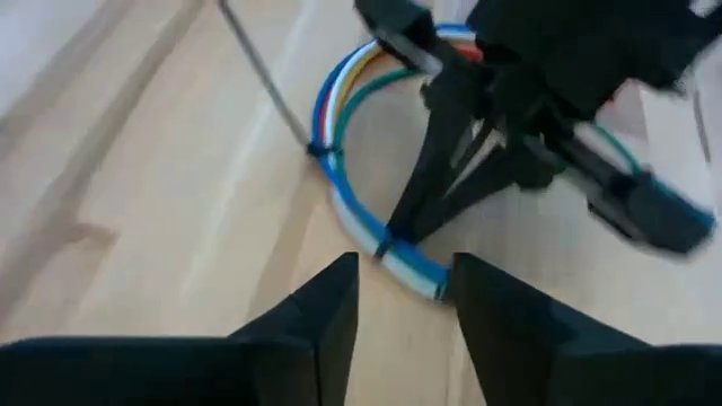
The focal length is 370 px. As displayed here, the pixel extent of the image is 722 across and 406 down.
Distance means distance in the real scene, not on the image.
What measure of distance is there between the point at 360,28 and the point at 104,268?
0.743 ft

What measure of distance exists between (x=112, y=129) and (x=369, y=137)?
146 mm

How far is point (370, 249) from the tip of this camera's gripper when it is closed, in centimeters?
8.4

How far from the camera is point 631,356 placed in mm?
40

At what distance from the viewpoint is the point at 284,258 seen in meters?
0.184

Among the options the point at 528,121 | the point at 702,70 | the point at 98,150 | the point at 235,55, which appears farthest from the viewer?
the point at 702,70

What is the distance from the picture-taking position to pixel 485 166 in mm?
176

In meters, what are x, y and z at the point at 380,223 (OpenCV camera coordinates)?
(0.009, 0.009, 0.198)

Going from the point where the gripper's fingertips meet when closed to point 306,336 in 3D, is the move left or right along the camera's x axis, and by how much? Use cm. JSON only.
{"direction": "left", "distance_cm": 1.9}

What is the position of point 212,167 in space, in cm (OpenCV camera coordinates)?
(-8.3, -2.2, 20.0)

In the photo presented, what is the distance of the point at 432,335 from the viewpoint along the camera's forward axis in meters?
0.181

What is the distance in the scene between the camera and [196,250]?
0.178 meters

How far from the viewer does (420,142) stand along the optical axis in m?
0.234

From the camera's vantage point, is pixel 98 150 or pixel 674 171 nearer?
pixel 98 150

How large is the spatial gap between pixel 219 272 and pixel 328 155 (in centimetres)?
8.7

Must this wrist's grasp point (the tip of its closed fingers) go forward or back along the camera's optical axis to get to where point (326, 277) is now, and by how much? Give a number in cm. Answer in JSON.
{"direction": "back", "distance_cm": 2.5}

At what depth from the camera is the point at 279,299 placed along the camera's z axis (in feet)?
0.575

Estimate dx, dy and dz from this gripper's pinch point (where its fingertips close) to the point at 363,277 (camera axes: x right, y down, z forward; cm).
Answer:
(-1.0, 1.7, 7.8)

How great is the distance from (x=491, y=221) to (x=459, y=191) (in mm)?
48

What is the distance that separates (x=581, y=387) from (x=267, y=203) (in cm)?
17.1

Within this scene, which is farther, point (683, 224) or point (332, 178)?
point (332, 178)

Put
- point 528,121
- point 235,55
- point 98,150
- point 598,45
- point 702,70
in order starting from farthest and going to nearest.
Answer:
point 702,70
point 235,55
point 98,150
point 528,121
point 598,45

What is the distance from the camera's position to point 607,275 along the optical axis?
21.5cm

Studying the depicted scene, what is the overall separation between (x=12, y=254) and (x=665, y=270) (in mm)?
351

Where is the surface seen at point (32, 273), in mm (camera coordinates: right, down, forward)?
(-147, 30, 160)

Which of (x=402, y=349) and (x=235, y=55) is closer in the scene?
(x=402, y=349)

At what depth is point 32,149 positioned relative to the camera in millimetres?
187
